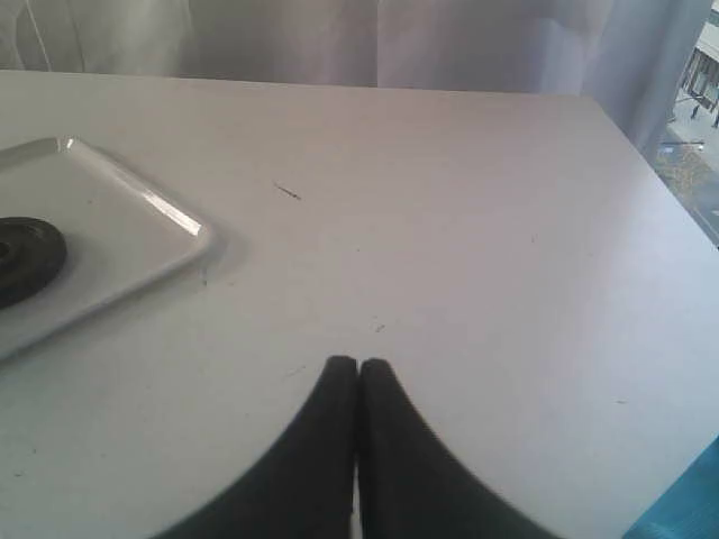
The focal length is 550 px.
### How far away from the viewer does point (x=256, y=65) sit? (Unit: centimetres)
73.1 cm

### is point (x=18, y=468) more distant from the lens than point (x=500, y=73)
no

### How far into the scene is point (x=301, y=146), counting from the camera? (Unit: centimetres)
54.6 cm

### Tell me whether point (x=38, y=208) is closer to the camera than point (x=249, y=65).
yes

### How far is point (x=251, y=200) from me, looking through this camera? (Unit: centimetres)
46.3 cm

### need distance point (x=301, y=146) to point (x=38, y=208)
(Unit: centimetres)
23.3 cm

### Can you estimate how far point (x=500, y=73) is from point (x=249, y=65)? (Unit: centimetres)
32.5 cm

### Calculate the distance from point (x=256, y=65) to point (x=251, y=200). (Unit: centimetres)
33.7 cm

